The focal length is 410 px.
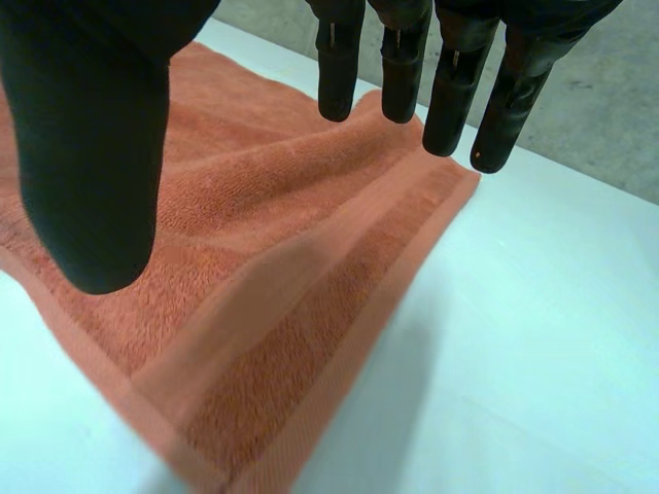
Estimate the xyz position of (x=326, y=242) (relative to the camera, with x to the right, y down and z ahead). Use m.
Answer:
(0.001, -0.001, 0.297)

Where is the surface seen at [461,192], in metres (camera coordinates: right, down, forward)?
(0.142, -0.053, 0.423)

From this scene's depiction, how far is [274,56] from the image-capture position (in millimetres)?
647

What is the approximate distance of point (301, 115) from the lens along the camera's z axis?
47.1 centimetres

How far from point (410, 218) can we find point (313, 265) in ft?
0.403

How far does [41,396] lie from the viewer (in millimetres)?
173

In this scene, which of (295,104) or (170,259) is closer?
(170,259)

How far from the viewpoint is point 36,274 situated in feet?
0.701

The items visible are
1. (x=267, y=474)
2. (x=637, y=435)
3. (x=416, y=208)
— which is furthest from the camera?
(x=416, y=208)

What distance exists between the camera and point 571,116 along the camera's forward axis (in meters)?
0.588

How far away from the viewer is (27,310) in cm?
20.0

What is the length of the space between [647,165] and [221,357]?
657 millimetres

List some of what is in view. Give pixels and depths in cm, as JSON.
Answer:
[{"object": "towel", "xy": [277, 269], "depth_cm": 25.8}]

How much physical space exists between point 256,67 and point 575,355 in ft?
1.685

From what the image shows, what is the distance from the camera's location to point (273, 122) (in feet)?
1.437

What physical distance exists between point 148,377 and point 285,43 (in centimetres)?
66.4

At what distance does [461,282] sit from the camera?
0.313 metres

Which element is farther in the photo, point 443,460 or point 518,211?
point 518,211
